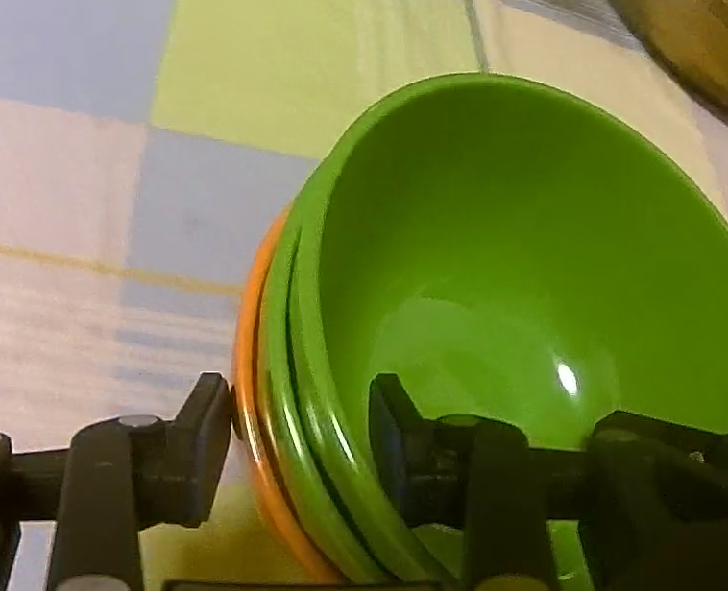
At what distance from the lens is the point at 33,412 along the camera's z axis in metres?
0.233

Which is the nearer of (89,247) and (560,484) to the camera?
(560,484)

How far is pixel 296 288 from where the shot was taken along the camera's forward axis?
135 mm

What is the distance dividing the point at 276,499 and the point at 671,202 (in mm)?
142

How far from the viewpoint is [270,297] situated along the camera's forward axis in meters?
0.141

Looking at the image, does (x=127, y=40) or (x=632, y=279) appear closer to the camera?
(x=632, y=279)

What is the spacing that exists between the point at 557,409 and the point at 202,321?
13.6cm

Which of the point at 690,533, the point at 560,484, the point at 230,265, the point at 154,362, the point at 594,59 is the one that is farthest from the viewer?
the point at 594,59

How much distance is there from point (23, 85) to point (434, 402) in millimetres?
222

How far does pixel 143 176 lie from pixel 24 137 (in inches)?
2.15

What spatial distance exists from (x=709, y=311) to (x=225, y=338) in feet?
0.571

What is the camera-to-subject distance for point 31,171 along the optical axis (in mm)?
268

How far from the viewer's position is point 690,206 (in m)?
0.197

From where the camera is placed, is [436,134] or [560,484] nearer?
[560,484]

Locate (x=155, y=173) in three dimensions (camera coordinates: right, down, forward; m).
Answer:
(-0.088, -0.051, 0.291)

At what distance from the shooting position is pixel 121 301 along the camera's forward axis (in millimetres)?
262

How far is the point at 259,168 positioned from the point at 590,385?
171mm

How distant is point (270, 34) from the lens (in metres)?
0.347

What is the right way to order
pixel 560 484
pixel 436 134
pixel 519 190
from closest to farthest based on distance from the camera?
pixel 560 484
pixel 436 134
pixel 519 190

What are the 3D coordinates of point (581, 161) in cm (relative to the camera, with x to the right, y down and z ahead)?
(6.4, -3.8, 20.1)

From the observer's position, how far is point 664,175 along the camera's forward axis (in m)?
0.197

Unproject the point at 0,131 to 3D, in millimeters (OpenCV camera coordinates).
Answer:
(-153, -67, 269)

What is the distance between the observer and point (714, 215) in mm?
195
